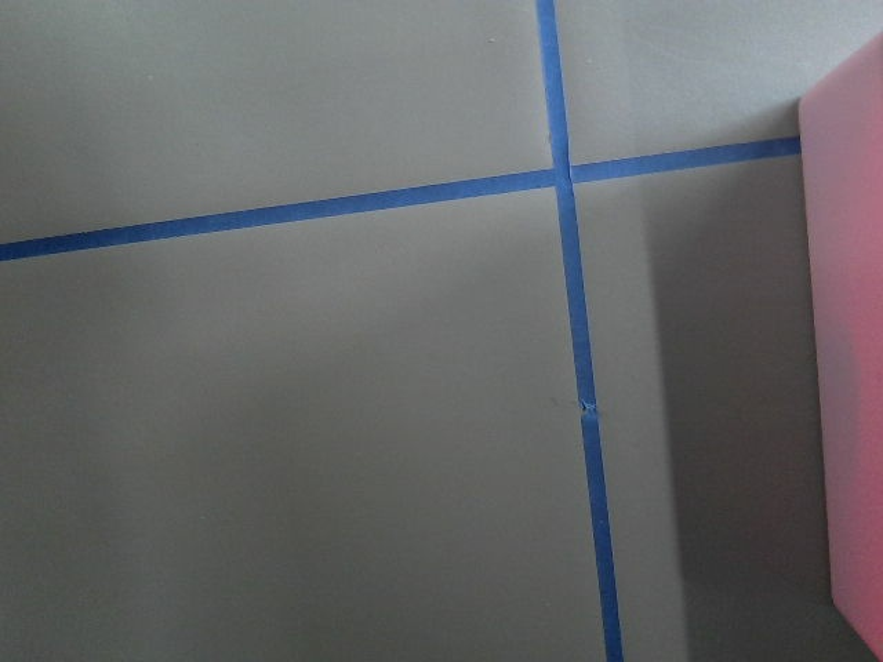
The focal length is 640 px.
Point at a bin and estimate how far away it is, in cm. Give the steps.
Pixel: (849, 346)
Edges: (840, 65), (840, 611)
Span in the image = 611 - 65 = 546 px
Real span ≈ 29.3 cm
Depth = focal length × real span / span in the image = 640 × 29.3 / 546 = 34.3 cm
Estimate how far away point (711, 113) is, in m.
0.355
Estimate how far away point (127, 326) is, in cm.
38.5
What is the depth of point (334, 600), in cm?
39.3
